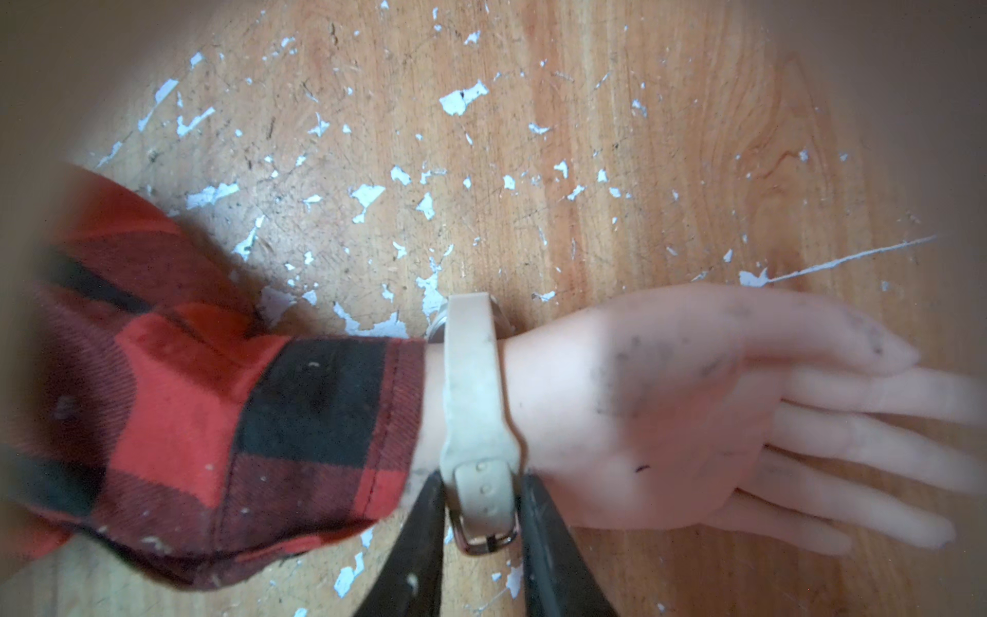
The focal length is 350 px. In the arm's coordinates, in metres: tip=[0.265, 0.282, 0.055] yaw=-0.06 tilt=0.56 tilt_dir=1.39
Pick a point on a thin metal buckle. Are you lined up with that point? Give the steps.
Thin metal buckle: pixel (495, 543)
Spot straight below the gripper: (485, 497)
Gap right in the picture ≈ 0.001 m
Gap up in the picture ≈ -0.008 m
Picture right, in the arm's axes = (cos(yaw), sin(yaw)) = (cos(-0.06), sin(-0.06)) = (0.998, -0.060)
Picture up, in the arm's axes = (-sin(yaw), cos(yaw)) = (0.060, 0.998)
Move = gap right * picture right + gap up * picture up = 0.001 * (0.998, -0.060) + (-0.008) * (0.060, 0.998) = (0.001, -0.008) m
Goal = tip + move = (0.265, 0.282) + (0.001, -0.008) = (0.266, 0.274) m
Distance to move = sqrt(0.001^2 + (-0.008)^2) = 0.008 m
Lined up (within 0.02 m)? 0.008 < 0.02, so yes
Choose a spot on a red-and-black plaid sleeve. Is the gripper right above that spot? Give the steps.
Red-and-black plaid sleeve: pixel (217, 444)
Spot straight below the gripper: (485, 497)
Gap right in the picture ≈ -0.067 m
Gap up in the picture ≈ 0.015 m
Picture right, in the arm's axes = (cos(yaw), sin(yaw)) = (cos(-0.06), sin(-0.06)) = (0.998, -0.060)
Picture up, in the arm's axes = (-sin(yaw), cos(yaw)) = (0.060, 0.998)
Move = gap right * picture right + gap up * picture up = -0.067 * (0.998, -0.060) + 0.015 * (0.060, 0.998) = (-0.066, 0.019) m
Goal = tip + move = (0.265, 0.282) + (-0.066, 0.019) = (0.199, 0.301) m
Distance to move = sqrt((-0.066)^2 + 0.019^2) = 0.069 m
Lined up (within 0.02 m)? 0.069 >= 0.02, so no
